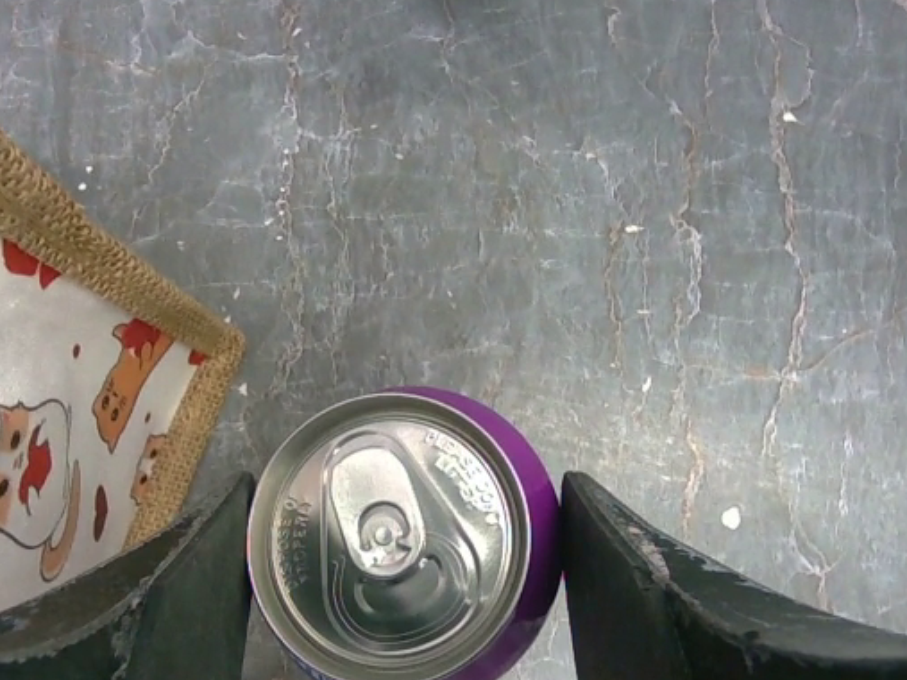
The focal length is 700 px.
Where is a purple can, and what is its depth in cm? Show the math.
Position in the image: (405, 569)
Opposite edges: (248, 556), (556, 541)
Span in pixels = sqrt((556 - 248)**2 + (556 - 541)**2) = 308 px
Actual span ~ 5.7 cm
Depth = focal length * actual span / span in pixels = 700 * 5.7 / 308 = 13.0 cm
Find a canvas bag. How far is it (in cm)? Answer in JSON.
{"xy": [47, 382], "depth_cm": 15.0}
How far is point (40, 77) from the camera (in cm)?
26.9
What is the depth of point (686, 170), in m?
0.27
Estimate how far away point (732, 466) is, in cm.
24.8
